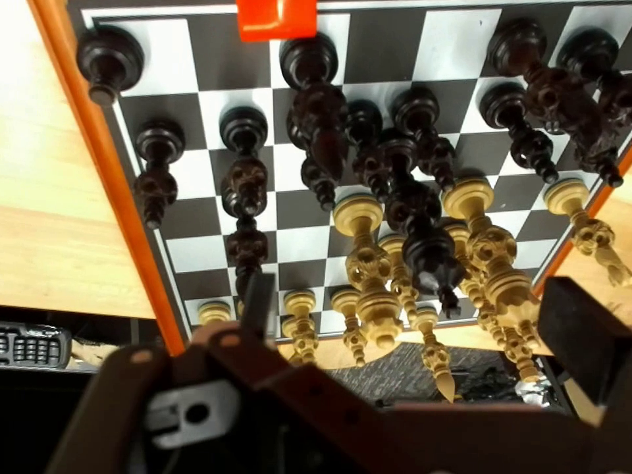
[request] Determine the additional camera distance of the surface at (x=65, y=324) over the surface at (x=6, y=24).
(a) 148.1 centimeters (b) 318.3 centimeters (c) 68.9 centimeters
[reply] c
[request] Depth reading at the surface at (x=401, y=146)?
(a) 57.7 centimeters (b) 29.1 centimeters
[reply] b
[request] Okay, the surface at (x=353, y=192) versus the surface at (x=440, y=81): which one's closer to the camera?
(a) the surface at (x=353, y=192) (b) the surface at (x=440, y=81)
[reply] b
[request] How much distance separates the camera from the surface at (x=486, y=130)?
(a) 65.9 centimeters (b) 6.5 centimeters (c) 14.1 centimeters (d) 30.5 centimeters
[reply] d
